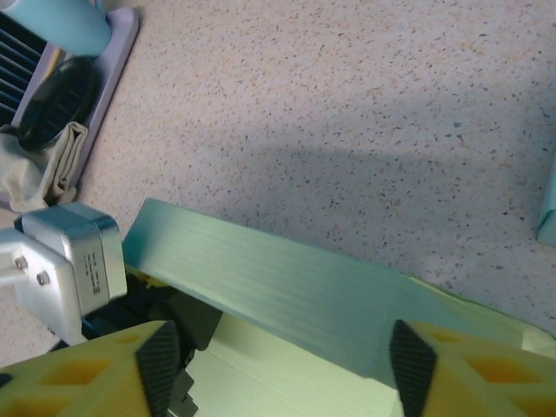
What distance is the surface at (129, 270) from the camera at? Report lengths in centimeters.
20.7cm

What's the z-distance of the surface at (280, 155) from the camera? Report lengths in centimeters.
28.5cm

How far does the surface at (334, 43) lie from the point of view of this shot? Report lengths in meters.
0.293m

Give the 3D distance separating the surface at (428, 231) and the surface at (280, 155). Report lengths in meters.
0.132m

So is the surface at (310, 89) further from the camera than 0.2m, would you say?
yes

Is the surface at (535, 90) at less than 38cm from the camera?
yes

